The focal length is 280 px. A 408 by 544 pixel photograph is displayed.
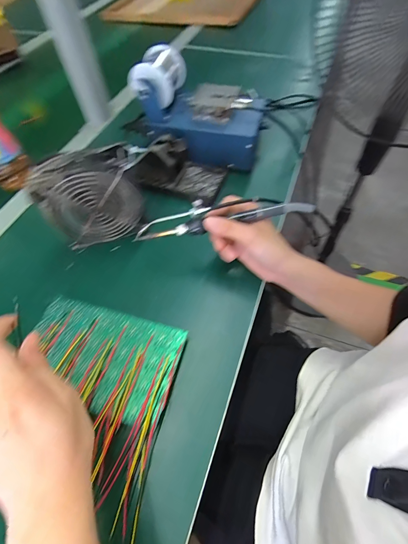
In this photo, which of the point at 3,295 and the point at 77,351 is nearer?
the point at 77,351

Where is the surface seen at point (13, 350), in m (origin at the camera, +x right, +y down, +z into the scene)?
(-0.127, 0.053, 0.185)

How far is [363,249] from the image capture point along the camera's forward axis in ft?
4.204

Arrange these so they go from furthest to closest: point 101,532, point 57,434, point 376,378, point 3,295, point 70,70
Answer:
point 70,70, point 3,295, point 376,378, point 101,532, point 57,434

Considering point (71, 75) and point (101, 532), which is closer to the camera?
point (101, 532)

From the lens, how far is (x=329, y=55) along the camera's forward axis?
0.493m

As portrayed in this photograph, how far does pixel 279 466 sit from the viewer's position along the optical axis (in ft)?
1.158

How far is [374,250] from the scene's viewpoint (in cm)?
129.9

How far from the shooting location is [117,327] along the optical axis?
1.061ft

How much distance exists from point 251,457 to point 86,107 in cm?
67.5

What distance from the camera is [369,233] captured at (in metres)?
1.375

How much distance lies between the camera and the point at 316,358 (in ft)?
1.410

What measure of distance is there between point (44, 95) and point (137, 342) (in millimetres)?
1018

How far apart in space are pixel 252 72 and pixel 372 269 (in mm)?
974

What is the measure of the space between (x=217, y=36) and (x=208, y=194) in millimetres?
796

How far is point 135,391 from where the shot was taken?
0.283m

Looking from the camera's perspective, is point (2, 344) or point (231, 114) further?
point (231, 114)

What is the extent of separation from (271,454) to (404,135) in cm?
60.6

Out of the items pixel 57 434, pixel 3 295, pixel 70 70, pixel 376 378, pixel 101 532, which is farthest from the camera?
pixel 70 70

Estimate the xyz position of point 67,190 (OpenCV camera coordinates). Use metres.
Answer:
(-0.161, -0.096, 0.326)

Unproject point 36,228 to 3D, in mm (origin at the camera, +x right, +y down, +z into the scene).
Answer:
(-266, -69, 442)

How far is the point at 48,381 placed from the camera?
0.193 meters

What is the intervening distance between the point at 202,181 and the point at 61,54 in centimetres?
34.0
